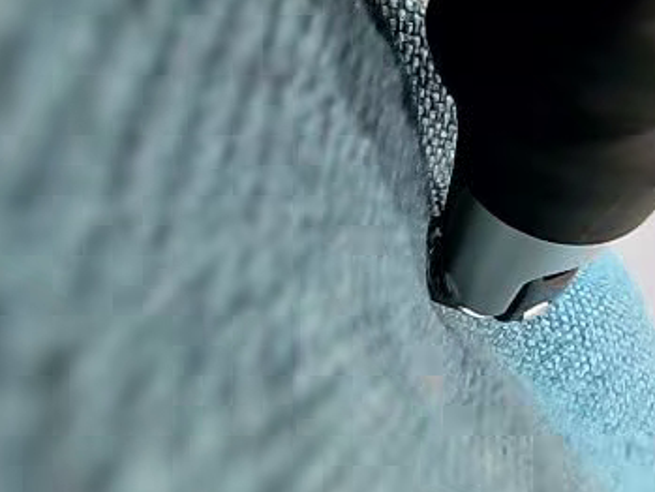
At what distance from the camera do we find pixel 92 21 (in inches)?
1.83

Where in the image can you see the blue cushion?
(30, 203)

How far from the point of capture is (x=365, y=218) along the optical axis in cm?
7.8

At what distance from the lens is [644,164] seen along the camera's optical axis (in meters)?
0.065

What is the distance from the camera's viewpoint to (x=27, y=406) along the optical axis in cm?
4.2

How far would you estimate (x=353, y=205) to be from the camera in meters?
0.075

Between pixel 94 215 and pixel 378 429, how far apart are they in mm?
39

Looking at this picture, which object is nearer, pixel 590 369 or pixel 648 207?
pixel 648 207

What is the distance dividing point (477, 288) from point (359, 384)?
33mm

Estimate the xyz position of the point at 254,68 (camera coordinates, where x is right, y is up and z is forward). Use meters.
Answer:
(-0.008, 0.018, 0.059)

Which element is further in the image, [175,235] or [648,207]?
[648,207]

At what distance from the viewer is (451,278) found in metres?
0.098

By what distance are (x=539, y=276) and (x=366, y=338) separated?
0.032 m

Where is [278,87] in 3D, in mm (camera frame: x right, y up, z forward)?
(-5, 17, 62)

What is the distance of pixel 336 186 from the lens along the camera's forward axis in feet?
0.225

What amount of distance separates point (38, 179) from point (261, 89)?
2.5 centimetres

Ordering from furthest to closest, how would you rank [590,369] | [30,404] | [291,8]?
[590,369] > [291,8] > [30,404]

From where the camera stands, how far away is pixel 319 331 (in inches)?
2.45
